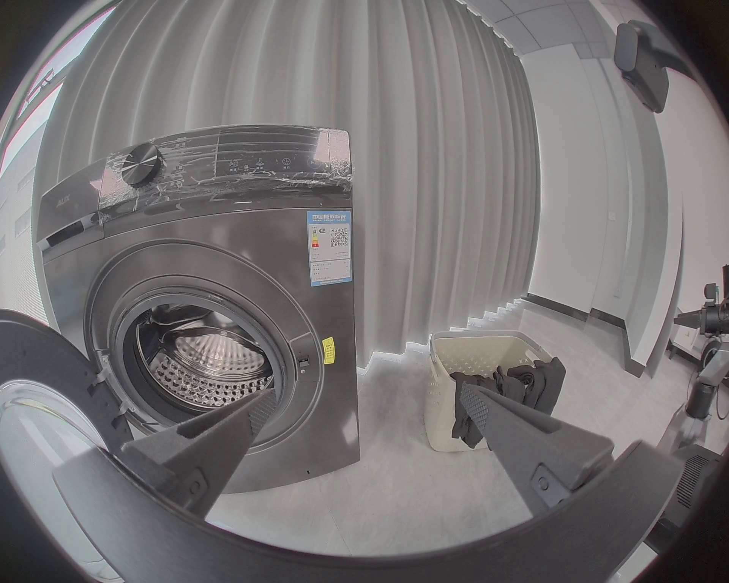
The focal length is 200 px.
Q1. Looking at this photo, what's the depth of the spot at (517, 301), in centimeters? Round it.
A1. 184 centimeters.

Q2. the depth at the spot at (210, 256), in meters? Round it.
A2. 0.22 meters.

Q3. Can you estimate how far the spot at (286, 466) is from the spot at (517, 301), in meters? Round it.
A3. 2.42 meters.

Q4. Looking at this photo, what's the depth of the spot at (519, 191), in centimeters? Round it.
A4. 125 centimeters.

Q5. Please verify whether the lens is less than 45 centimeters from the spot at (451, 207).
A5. No.

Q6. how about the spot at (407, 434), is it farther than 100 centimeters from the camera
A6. No.

